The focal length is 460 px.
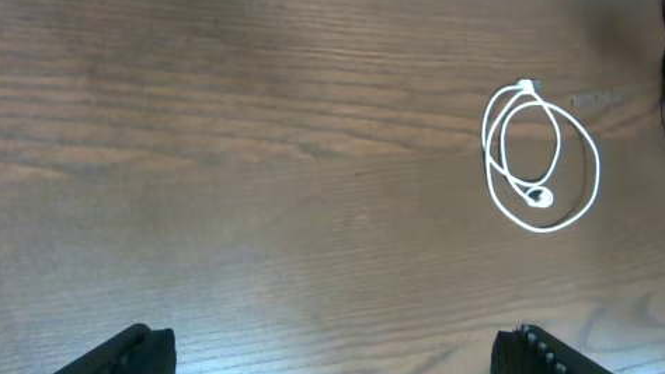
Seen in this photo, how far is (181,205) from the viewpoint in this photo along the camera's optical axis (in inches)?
13.12

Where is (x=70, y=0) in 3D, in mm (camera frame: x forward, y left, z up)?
(319, 183, 130)

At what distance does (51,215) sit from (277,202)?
155mm

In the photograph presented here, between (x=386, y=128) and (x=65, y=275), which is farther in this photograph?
(x=386, y=128)

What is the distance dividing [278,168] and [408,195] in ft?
0.393

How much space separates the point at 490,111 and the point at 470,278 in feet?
0.534

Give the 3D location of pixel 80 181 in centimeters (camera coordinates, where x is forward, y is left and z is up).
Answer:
(31.1, 17.2, 0.4)

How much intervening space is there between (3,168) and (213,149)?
0.135m

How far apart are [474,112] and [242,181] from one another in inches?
9.21

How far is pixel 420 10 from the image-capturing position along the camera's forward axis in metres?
0.425

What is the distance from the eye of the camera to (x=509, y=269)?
43.7 centimetres

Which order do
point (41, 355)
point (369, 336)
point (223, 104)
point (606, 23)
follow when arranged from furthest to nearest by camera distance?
point (606, 23) → point (369, 336) → point (223, 104) → point (41, 355)

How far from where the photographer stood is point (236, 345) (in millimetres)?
339

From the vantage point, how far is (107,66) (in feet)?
1.061

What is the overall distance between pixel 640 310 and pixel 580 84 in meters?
0.260

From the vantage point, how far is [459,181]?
0.425 meters

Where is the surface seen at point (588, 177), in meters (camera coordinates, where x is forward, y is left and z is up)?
(0.486, -0.276, 0.010)

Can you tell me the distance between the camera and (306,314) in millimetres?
360

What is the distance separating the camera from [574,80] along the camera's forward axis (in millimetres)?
491

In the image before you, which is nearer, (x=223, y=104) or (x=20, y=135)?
(x=20, y=135)

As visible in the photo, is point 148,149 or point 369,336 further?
point 369,336

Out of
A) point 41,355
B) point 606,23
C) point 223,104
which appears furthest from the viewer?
point 606,23

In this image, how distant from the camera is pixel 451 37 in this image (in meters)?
0.436
